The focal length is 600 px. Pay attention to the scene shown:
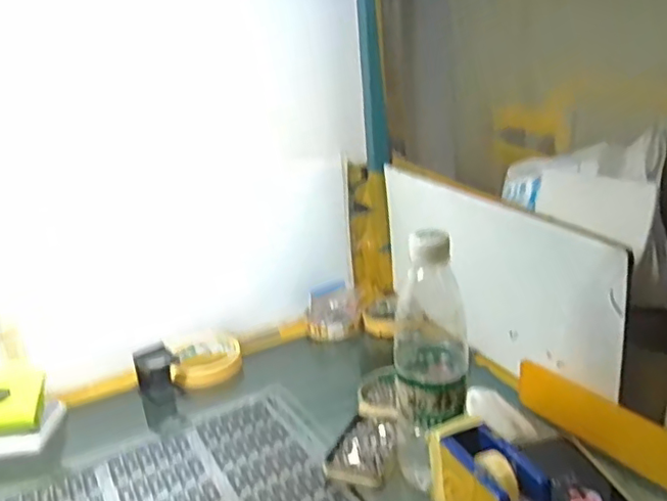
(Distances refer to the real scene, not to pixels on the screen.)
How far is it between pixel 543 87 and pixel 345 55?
10.66 inches

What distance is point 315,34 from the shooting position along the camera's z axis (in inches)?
32.15

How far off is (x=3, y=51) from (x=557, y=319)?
732 millimetres

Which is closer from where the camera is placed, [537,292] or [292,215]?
[537,292]

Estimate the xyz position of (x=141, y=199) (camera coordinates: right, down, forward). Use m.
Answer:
(-0.273, -0.072, 0.868)

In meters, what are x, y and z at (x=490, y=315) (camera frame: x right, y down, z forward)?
(0.189, 0.078, 0.709)

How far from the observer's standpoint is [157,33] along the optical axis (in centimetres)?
80.5

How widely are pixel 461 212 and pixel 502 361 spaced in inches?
7.26

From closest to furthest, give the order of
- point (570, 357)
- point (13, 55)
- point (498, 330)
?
point (570, 357) → point (498, 330) → point (13, 55)

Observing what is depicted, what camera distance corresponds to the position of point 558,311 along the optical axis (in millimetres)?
603

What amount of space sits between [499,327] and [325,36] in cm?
45.3

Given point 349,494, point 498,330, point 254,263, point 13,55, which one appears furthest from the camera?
point 254,263

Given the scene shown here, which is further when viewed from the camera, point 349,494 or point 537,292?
point 537,292

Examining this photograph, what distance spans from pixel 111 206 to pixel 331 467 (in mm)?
510

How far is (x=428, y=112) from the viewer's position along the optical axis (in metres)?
1.034

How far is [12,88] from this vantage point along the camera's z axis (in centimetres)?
77.8

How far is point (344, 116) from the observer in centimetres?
85.4

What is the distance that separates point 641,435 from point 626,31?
0.417 meters

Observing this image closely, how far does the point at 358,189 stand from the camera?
0.897 metres

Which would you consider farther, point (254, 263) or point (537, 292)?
point (254, 263)

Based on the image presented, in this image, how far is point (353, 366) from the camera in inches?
37.43

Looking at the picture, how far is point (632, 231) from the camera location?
22.81 inches

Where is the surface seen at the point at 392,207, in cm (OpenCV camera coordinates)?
(8.6, -6.3, 86.7)
